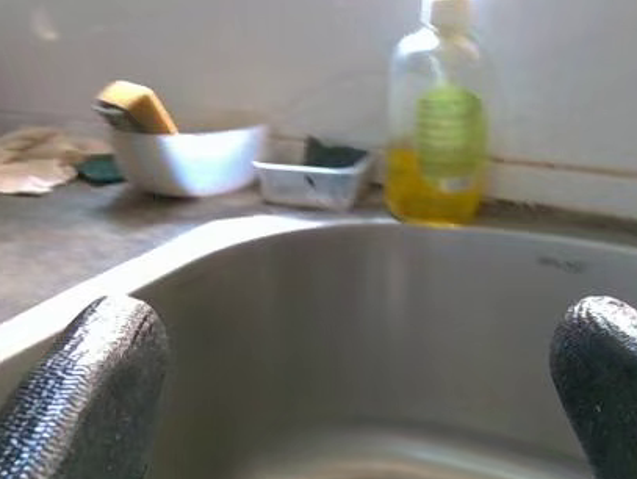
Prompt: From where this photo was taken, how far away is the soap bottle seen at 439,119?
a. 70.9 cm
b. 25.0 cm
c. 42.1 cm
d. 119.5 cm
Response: c.

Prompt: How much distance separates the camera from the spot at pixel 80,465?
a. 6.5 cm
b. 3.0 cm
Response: a.

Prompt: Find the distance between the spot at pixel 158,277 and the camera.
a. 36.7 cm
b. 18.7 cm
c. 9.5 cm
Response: a.

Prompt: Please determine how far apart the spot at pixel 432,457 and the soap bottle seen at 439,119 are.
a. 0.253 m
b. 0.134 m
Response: a.

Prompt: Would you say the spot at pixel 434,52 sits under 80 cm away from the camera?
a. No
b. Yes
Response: b.

